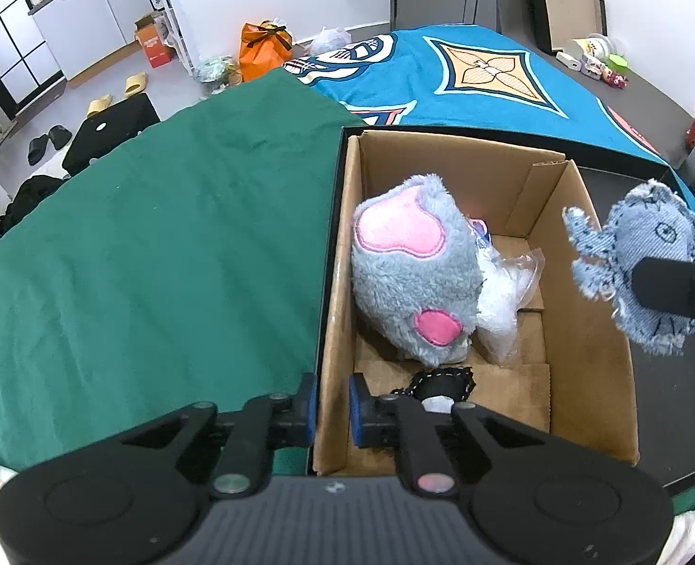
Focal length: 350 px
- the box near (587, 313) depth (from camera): 17.6 cm
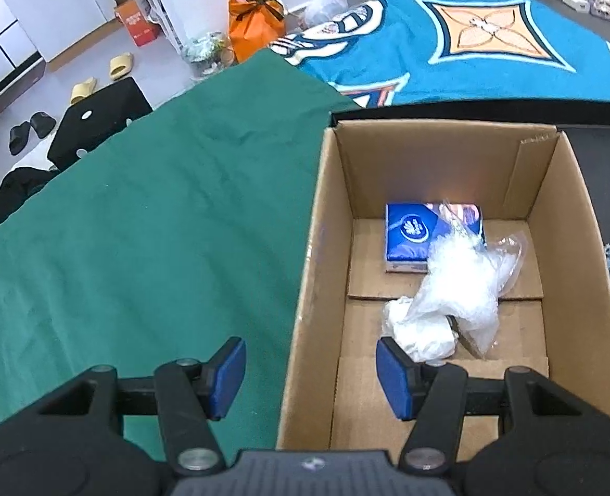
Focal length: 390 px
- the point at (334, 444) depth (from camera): 22.2 cm
